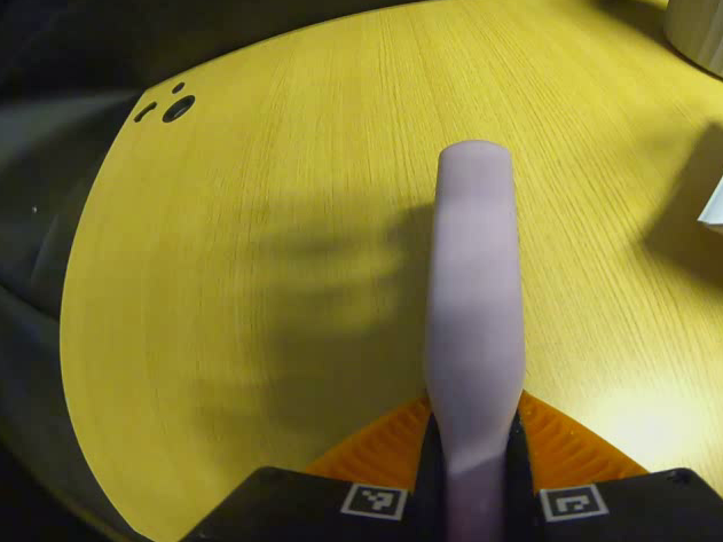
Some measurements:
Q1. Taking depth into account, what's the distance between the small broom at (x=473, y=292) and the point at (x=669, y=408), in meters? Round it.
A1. 0.16 meters

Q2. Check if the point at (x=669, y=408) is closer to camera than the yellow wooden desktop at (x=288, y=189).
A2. yes

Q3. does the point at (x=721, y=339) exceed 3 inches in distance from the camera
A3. yes

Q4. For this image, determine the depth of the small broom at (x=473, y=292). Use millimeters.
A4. 123 millimeters

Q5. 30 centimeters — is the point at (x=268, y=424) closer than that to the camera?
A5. yes

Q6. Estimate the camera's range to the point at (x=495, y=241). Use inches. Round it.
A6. 5 inches

